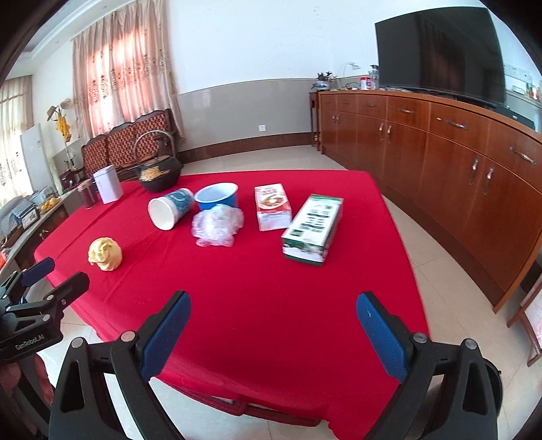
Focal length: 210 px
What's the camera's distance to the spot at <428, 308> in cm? 61.5 centimetres
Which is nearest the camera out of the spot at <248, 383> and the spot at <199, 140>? the spot at <248, 383>
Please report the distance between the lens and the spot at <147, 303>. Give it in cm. 23.5 centimetres
